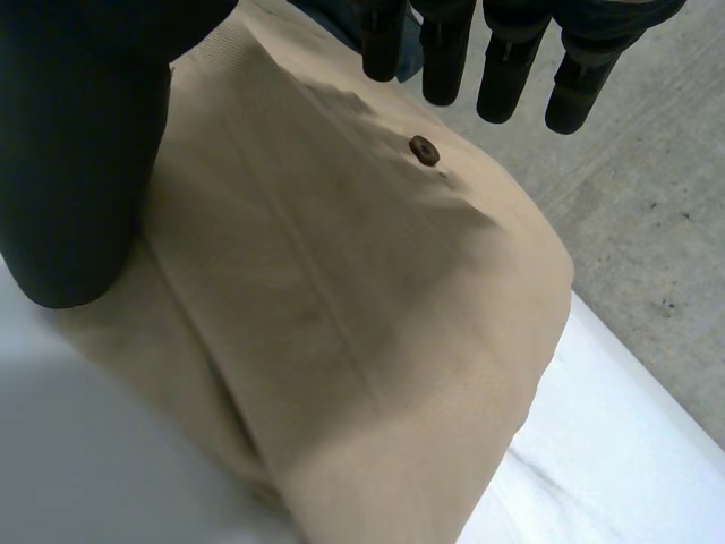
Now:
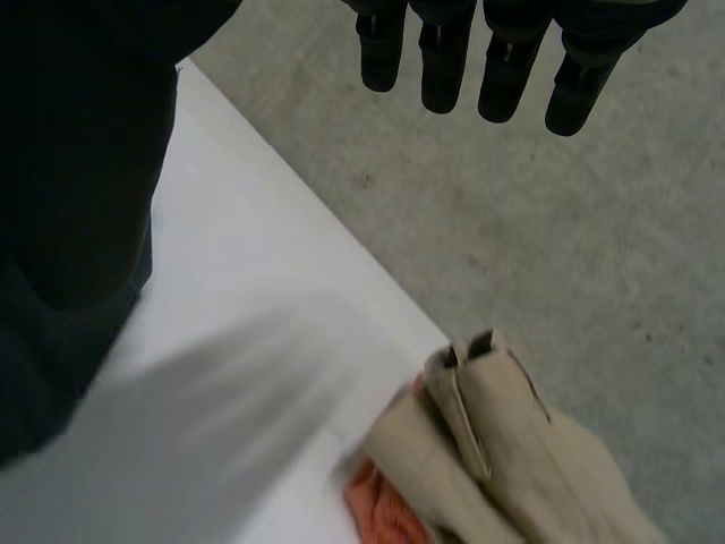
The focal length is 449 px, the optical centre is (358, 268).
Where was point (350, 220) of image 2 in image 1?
[644, 351]
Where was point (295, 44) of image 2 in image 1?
[583, 158]
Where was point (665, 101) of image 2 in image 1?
out of view
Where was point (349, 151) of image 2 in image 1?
[647, 273]
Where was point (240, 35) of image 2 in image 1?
[519, 150]
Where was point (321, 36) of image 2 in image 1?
[616, 150]
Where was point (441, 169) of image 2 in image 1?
out of view
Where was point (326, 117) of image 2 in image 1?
[618, 234]
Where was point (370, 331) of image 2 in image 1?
out of view
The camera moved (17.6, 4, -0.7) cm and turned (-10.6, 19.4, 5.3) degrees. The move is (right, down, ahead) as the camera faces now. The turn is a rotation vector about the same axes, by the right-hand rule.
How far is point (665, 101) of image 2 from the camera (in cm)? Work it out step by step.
Same point in image 1: out of view, so can't triangulate
Depth ~ 55.3 cm
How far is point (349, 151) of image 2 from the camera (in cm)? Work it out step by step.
Same point in image 1: (647, 273)
Lens distortion: small
Corrected for the turn = (647, 273) rotated by (10.6, -19.4, -5.3) degrees = (464, 176)
Shift in x = 464 - 349 = 115 px
Pixels from centre = 464 - 358 = 106 px
Depth = (focal length * move right - pixels from centre * move ahead) / shift = (449 * 17.6 - 106 * (-0.7)) / 115 = (7902.4 - (-74.2)) / 115 = 7976.6 / 115 = 69.4 cm
